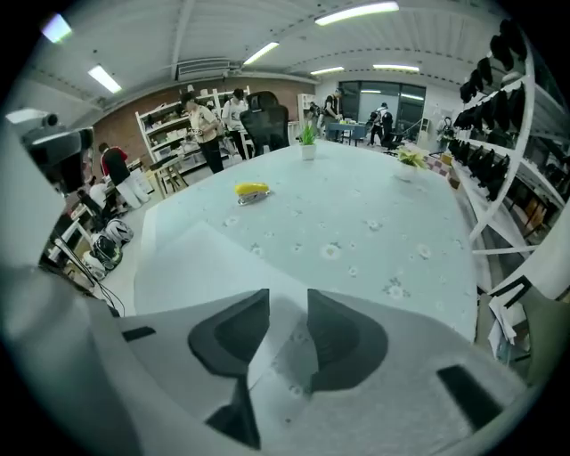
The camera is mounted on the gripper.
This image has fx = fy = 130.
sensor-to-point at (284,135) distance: 1.20 meters
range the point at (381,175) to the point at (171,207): 0.53 meters
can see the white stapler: no
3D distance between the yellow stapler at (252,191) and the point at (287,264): 0.15 meters
